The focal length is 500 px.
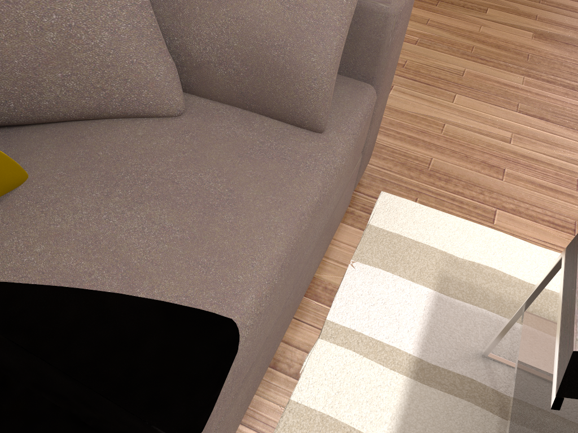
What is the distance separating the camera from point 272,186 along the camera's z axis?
3.52 feet

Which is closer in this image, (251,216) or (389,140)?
(251,216)

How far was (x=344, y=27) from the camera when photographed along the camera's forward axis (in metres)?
1.11

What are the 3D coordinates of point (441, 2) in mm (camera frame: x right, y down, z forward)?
(920, -1296, 3028)

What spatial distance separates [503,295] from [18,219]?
54.9 inches

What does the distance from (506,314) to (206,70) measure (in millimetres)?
1154

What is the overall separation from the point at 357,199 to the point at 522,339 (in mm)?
804

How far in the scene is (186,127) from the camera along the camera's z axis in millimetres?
1145

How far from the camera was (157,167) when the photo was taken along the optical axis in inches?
41.5

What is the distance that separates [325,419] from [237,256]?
607 mm

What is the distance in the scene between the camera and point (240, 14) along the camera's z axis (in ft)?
3.59

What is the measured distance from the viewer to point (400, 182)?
1.94 metres

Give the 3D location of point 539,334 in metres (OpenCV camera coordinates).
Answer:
(0.61, 0.29, 1.22)

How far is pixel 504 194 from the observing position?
194cm

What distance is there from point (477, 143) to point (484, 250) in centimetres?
61

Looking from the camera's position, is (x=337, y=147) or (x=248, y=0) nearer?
(x=248, y=0)

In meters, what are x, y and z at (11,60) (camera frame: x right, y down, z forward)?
(-0.53, -0.30, 0.96)

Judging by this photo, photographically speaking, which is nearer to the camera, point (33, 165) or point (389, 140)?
point (33, 165)

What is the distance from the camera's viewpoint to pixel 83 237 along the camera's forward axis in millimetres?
933

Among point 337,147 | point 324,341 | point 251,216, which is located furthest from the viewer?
point 324,341

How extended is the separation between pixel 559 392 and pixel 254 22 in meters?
0.94

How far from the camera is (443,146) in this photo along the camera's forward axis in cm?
211

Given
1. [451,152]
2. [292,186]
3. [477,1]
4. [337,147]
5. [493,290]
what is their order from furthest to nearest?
[477,1] > [451,152] > [493,290] > [337,147] > [292,186]
